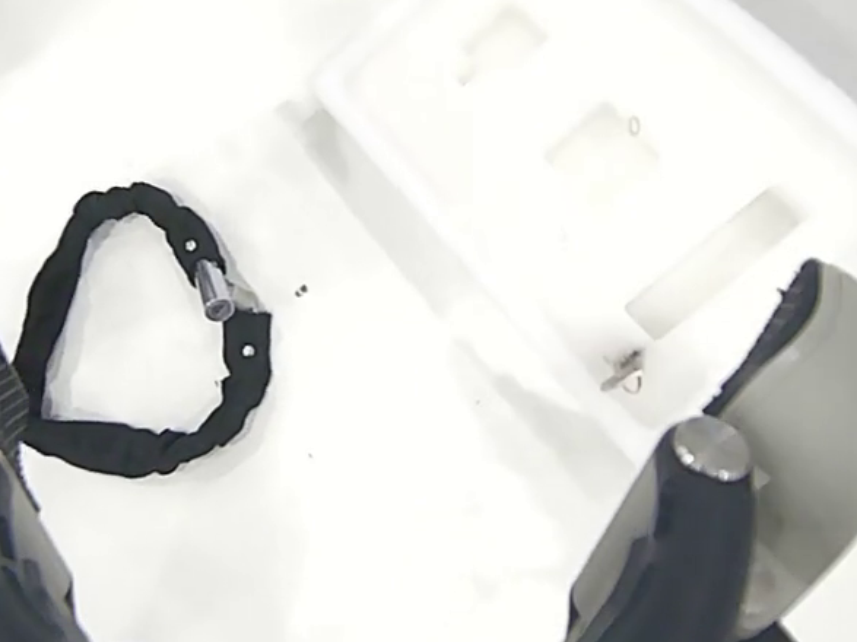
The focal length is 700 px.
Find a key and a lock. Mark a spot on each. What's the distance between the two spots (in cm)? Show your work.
Key: pixel (621, 371), depth ≈ 36.2 cm
Lock: pixel (120, 441), depth ≈ 47.1 cm
Difference across the image ≈ 30.6 cm
Depth difference = 47.1 - 36.2 = 10.9 cm
Straight-line distance = √(difference across the image² + depth difference²) = √(30.6² + 10.9²) = 32.5 cm
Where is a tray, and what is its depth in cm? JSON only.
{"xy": [761, 89], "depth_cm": 36.4}
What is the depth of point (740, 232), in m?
0.358
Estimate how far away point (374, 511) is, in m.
0.423
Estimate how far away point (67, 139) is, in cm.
55.1
